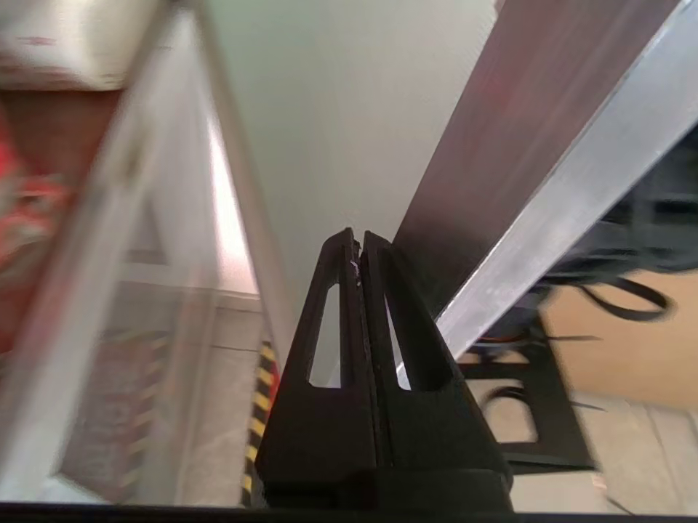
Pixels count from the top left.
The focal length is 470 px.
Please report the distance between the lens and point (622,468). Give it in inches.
62.0 inches
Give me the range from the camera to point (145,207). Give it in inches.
19.6 inches
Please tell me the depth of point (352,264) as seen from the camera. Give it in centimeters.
12.3 centimeters
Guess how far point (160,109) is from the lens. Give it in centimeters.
52.2 centimeters
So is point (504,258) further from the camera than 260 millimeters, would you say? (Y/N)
N
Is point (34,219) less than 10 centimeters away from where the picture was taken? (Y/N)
N
